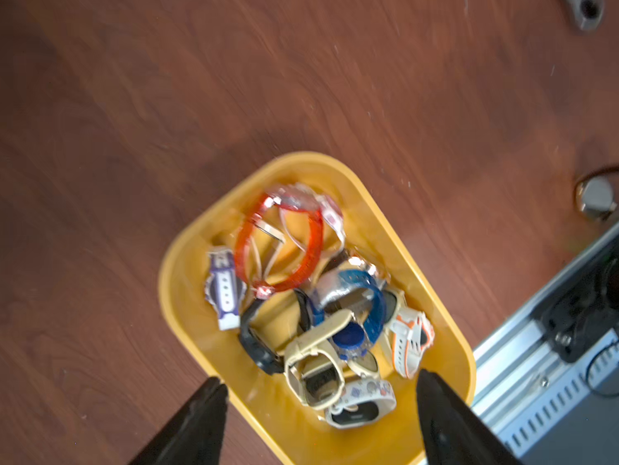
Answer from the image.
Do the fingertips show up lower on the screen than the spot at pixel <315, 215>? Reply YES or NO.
YES.
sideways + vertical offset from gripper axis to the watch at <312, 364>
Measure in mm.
You'd move 11 millimeters left and 124 millimeters down.
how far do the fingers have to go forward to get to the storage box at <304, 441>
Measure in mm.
73 millimeters.
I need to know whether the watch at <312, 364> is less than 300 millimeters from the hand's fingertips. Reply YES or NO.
YES
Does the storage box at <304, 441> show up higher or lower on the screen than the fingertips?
The storage box at <304, 441> is lower in the 2D image.
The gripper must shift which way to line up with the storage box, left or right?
Left, as far as I can tell.
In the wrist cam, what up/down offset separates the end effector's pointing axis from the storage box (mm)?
179 millimeters down in the wrist view.
